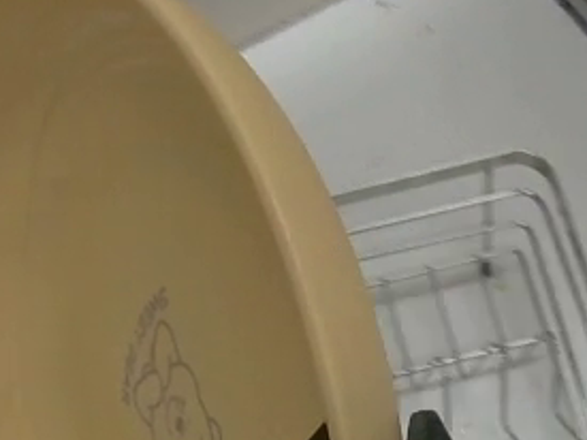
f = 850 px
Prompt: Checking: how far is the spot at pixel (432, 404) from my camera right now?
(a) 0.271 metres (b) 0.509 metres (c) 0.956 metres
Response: (b)

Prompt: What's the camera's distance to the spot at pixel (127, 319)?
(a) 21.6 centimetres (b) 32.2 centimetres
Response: (a)

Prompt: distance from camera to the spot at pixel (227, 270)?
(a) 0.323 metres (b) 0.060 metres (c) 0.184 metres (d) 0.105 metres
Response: (c)

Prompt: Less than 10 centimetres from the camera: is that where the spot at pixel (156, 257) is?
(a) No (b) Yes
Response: (a)

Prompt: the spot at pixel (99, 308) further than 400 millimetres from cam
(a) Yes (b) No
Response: (b)

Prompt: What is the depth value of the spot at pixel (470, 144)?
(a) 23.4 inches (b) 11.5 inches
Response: (a)

